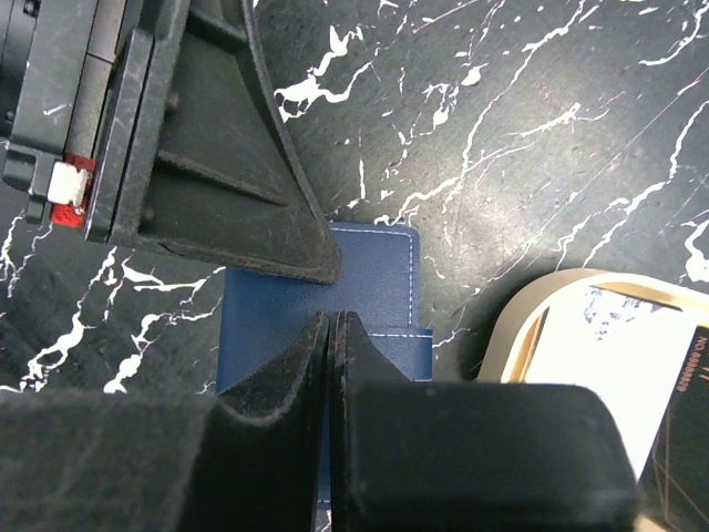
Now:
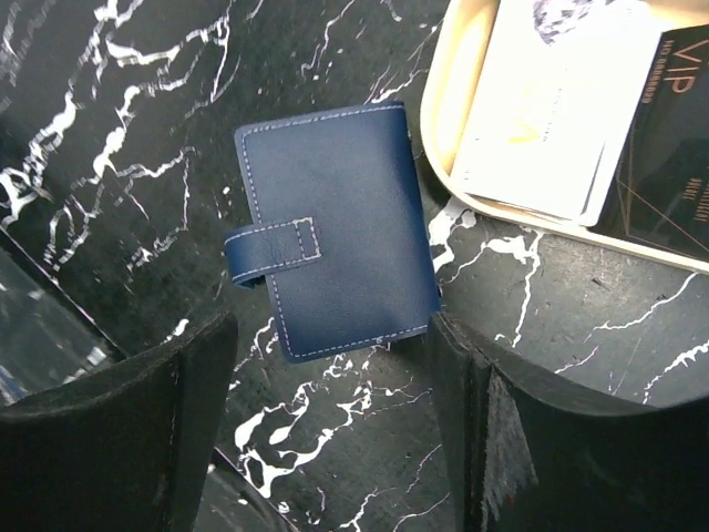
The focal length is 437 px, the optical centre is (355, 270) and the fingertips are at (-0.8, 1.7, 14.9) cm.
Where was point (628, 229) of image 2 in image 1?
[666, 513]
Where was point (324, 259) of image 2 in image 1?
out of view
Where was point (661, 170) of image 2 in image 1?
[700, 466]
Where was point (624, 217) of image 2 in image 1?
[661, 499]
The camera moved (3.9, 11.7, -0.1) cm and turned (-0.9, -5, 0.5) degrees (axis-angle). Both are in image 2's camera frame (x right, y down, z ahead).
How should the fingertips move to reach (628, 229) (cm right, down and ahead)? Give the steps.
Same point in image 1: (666, 513)
Lens distortion: small
Without the rotation = (666, 513) rotated by (0.9, 5, -0.5) degrees = (727, 518)
Shift in y = 518 - 229 = 289 px
Pixels from centre = 518 - 270 = 248 px
Depth = (focal length · move down - pixels from centre · move ahead) / shift = (437 · 11.7 - 248 · (-0.1)) / 289 = (5112.9 - (-24.8)) / 289 = 5137.7 / 289 = 17.8 cm
Right of the camera ≈ 11.3 cm
Down from the camera ≈ -1.7 cm
Offset = (right, down, depth) - fingertips = (11.3, -1.7, 17.8) - (-0.8, 1.7, 14.9) = (12.1, -3.4, 2.9) cm
Between the fingers? no
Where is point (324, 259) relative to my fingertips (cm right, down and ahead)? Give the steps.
Same point in image 1: out of view, so can't triangulate
Depth by eye ≈ 18.6 cm
Right of the camera = (x - centre x) · depth / focal length = (324 - 355) · 18.6 / 437 = -1.3 cm
Down from the camera = (y - centre y) · depth / focal length = (259 - 270) · 18.6 / 437 = -0.5 cm
Offset = (right, down, depth) - fingertips = (-1.3, -0.5, 18.6) - (-0.8, 1.7, 14.9) = (-0.5, -2.2, 3.7) cm
Between the fingers? no
